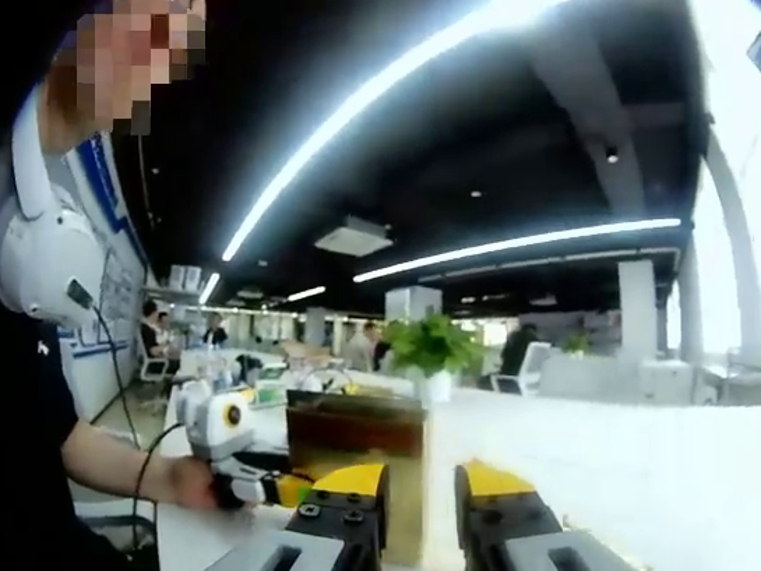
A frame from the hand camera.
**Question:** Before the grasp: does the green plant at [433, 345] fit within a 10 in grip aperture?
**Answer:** Yes

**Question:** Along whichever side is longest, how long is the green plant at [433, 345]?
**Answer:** Approx. 10.9 in

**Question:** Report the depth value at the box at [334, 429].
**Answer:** Approx. 9.0 in

